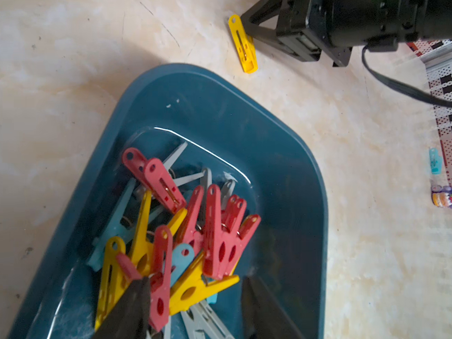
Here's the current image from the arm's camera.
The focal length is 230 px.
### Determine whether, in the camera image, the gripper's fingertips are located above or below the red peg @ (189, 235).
Below.

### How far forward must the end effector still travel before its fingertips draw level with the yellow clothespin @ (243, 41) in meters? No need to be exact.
0.21 m.

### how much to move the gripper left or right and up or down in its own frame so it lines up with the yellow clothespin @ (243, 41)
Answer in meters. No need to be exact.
Right: 0.05 m; up: 0.08 m.

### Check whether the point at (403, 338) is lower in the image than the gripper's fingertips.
Yes.

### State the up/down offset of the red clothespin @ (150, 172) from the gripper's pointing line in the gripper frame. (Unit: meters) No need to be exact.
Up: 0.02 m.

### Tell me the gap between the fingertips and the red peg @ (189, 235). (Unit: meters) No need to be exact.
0.06 m.

